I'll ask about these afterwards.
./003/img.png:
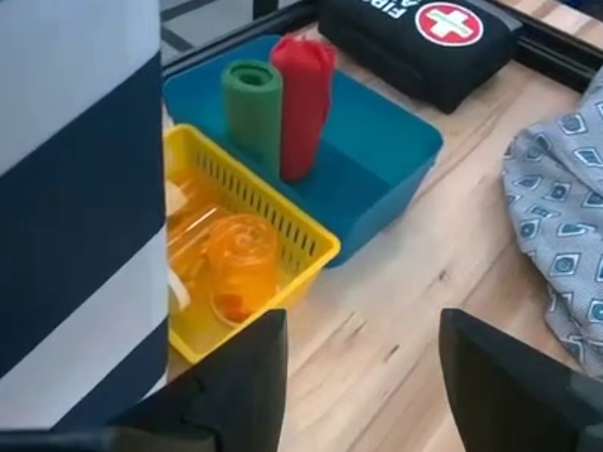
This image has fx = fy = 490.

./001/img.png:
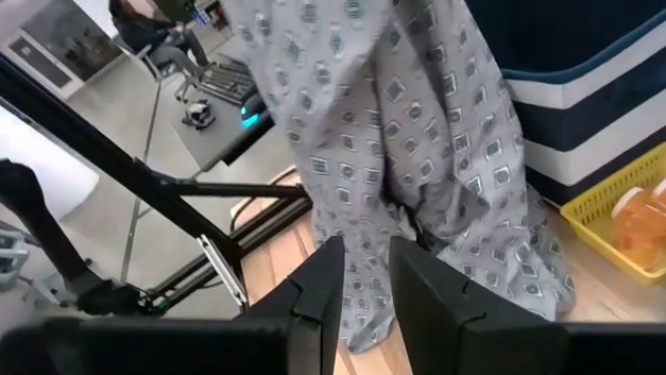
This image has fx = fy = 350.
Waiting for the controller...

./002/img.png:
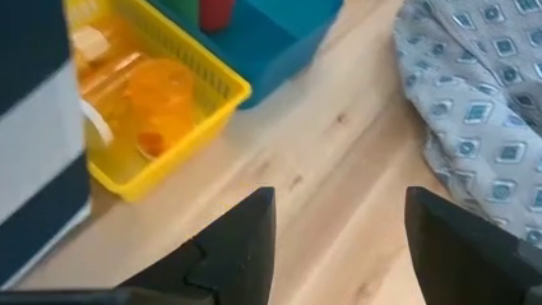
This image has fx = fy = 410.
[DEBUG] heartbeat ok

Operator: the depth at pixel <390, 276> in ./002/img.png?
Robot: The camera is separated from pixel <390, 276> in ./002/img.png by 29.6 cm.
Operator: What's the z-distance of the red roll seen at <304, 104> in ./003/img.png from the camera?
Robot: From where the picture was taken, the red roll seen at <304, 104> in ./003/img.png is about 34.7 cm away.
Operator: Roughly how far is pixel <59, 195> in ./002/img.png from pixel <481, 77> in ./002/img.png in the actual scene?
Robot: Going straight from pixel <59, 195> in ./002/img.png to pixel <481, 77> in ./002/img.png covers 31.8 cm.
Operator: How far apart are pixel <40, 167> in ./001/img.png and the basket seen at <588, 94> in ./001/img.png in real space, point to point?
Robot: The segment joining pixel <40, 167> in ./001/img.png and the basket seen at <588, 94> in ./001/img.png has a length of 437.7 cm.
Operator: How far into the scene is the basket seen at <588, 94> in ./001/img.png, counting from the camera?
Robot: Seen from the camera, the basket seen at <588, 94> in ./001/img.png lies at a depth of 30.4 cm.
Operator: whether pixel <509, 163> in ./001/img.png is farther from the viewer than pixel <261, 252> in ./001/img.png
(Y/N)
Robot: N.
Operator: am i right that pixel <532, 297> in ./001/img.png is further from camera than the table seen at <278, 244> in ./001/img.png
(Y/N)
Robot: N.
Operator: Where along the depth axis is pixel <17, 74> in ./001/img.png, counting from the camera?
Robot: The camera depth at pixel <17, 74> in ./001/img.png is 44.7 cm.
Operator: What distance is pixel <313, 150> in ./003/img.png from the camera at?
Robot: Seen from the camera, pixel <313, 150> in ./003/img.png lies at a depth of 38.9 cm.
